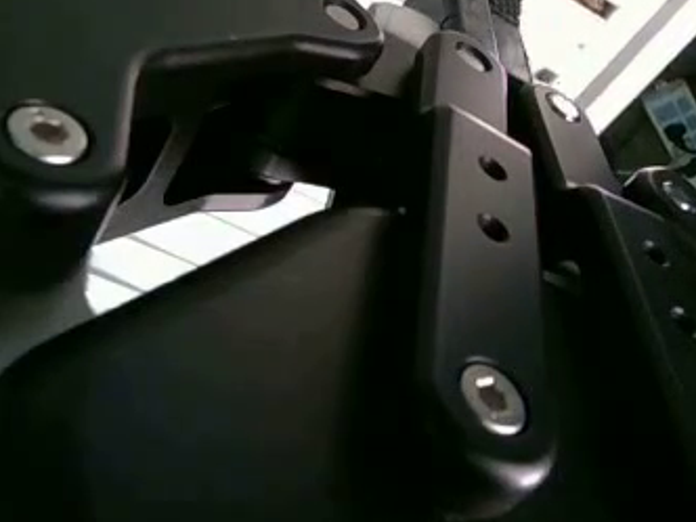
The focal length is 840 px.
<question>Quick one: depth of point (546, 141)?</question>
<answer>approx. 12.3 cm</answer>
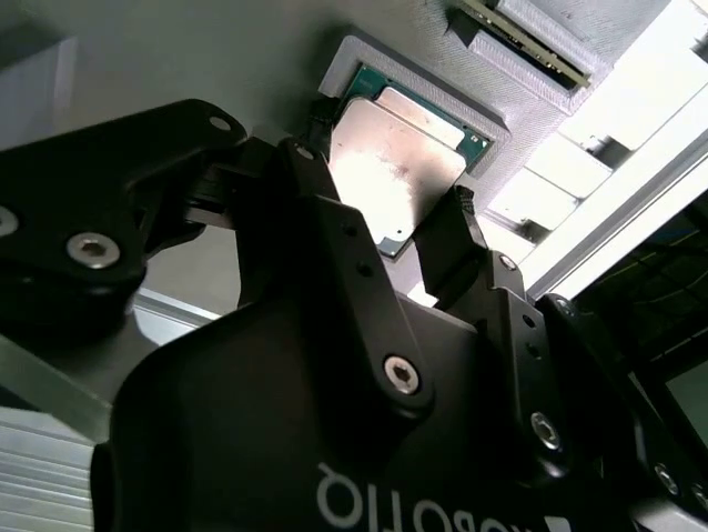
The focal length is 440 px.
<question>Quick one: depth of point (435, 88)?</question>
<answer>approx. 12.7 cm</answer>
